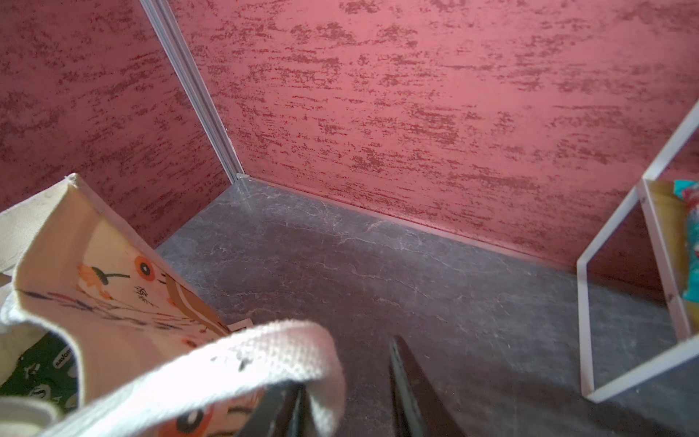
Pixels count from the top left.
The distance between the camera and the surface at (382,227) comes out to 514 mm.
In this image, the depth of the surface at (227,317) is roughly 416 mm.
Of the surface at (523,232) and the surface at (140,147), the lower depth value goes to the surface at (523,232).
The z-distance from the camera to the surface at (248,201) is 628 mm.
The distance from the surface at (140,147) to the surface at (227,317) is 396 mm.
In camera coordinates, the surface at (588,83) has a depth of 271 mm.
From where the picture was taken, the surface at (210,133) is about 642 mm away.
